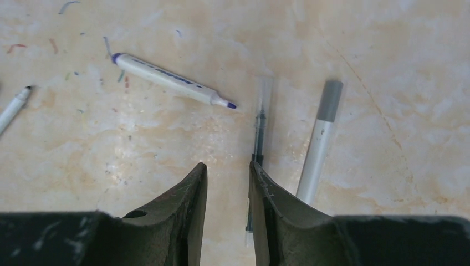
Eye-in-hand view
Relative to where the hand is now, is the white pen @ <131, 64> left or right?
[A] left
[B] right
A
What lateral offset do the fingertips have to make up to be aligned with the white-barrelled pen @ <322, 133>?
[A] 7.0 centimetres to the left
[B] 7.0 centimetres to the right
B
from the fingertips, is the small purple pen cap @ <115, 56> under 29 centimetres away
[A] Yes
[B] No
A
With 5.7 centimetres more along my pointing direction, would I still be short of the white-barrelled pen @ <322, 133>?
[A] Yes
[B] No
B
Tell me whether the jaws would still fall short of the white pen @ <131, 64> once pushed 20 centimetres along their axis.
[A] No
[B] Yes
A
